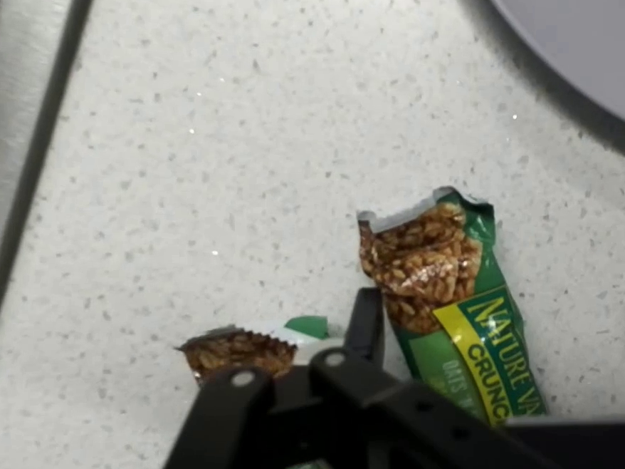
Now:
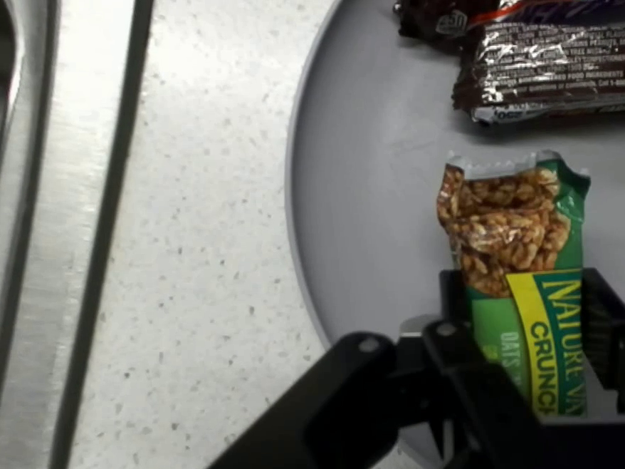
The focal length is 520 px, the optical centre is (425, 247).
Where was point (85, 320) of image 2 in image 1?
out of view
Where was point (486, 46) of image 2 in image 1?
out of view
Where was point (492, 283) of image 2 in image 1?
moved
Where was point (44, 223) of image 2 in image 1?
out of view
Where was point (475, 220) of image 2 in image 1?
moved
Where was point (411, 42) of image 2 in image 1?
out of view
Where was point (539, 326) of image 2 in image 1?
moved
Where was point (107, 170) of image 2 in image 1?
out of view
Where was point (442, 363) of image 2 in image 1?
on the gripper
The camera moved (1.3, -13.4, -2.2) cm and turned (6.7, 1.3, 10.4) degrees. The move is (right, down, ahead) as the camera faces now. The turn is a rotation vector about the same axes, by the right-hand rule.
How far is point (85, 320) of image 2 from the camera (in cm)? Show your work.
In image 1: out of view, so can't triangulate
Depth ≈ 20.4 cm
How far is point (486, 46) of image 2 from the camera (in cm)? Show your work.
In image 1: out of view, so can't triangulate
Depth ≈ 18.3 cm
